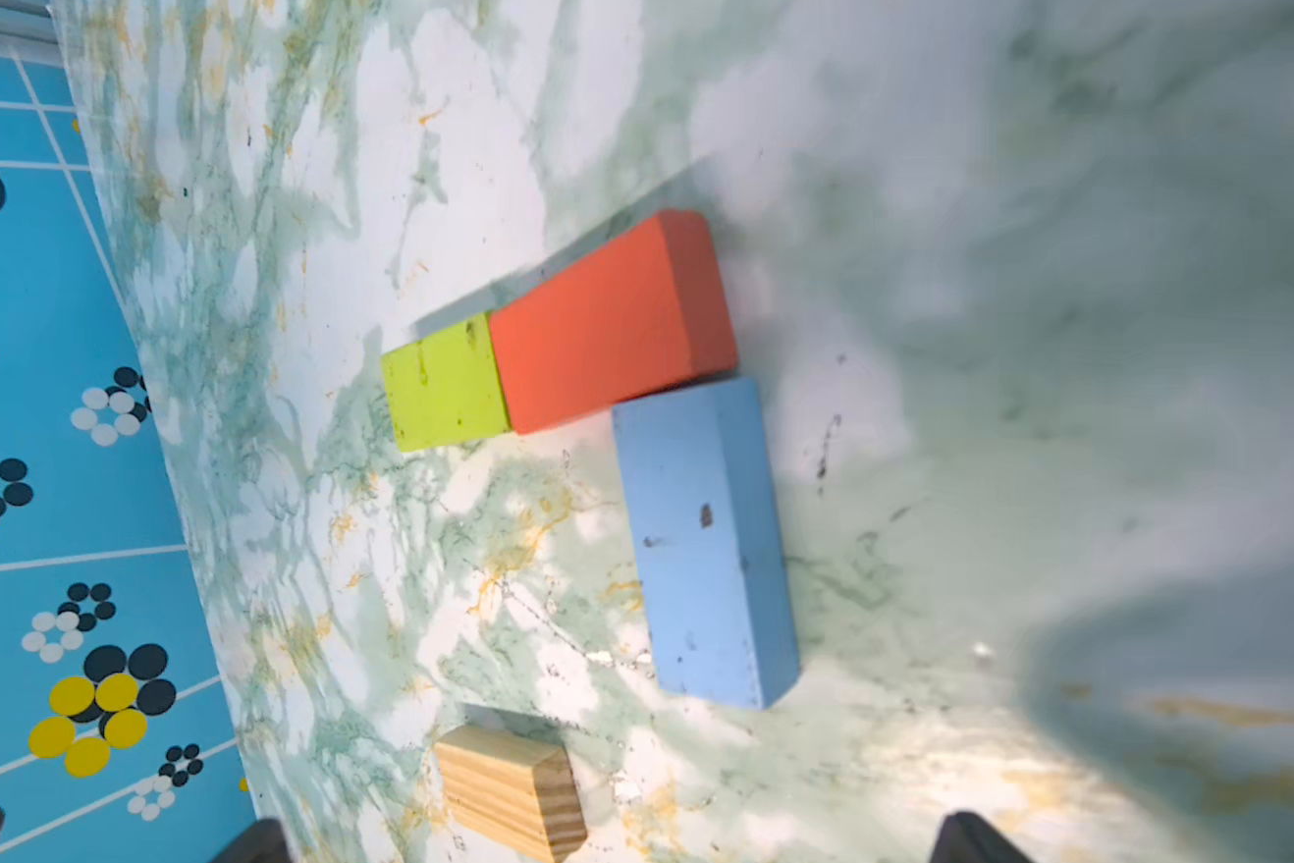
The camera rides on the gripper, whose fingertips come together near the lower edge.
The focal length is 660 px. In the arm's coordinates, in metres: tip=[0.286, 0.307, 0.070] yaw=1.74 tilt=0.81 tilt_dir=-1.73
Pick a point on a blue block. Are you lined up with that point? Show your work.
Blue block: pixel (707, 538)
Spot straight below the gripper: (797, 697)
Error right in the picture ~ -0.014 m
Error up in the picture ~ 0.033 m
Picture right, in the arm's axes = (cos(yaw), sin(yaw)) = (cos(1.74), sin(1.74)) = (-0.168, 0.986)
Picture up, in the arm's axes = (-sin(yaw), cos(yaw)) = (-0.986, -0.168)
Move = error right * picture right + error up * picture up = -0.014 * (-0.168, 0.986) + 0.033 * (-0.986, -0.168) = (-0.030, -0.019) m
Target = tip + move = (0.286, 0.307) + (-0.030, -0.019) = (0.256, 0.288) m
Length of the move = sqrt((-0.030)**2 + (-0.019)**2) = 0.036 m
Lined up (within 0.02 m)? 0.036 >= 0.02, so no
